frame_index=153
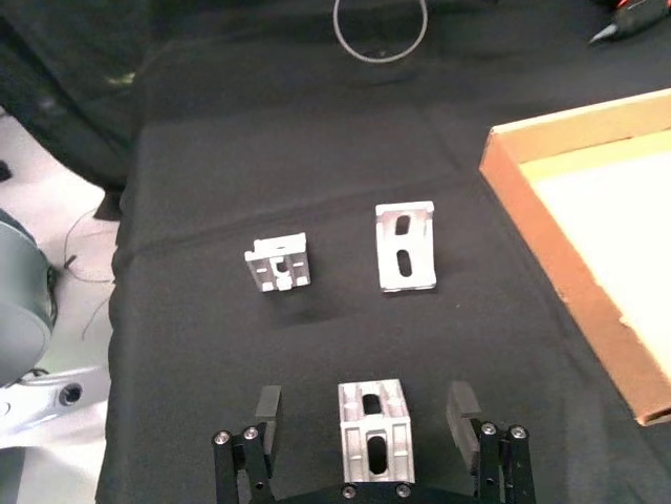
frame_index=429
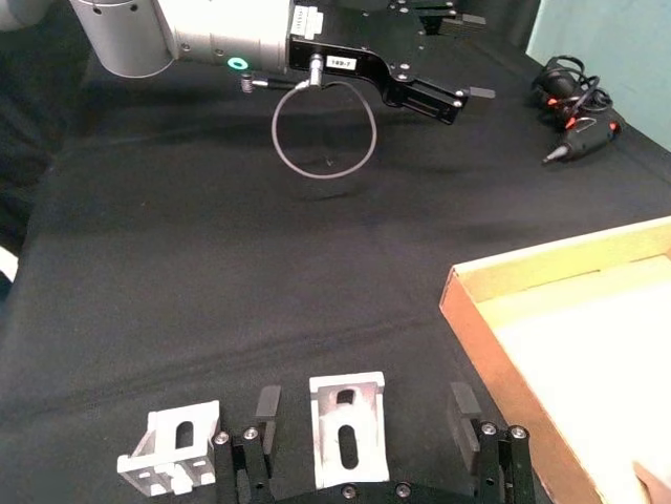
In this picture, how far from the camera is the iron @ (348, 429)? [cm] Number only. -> 21.5
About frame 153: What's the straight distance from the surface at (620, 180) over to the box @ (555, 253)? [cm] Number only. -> 11.4
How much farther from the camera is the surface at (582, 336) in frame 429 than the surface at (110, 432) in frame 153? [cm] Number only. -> 3.5
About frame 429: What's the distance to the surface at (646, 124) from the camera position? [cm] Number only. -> 73.2
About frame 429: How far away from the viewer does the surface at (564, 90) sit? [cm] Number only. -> 43.6
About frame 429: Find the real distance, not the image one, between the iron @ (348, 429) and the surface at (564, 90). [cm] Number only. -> 42.0
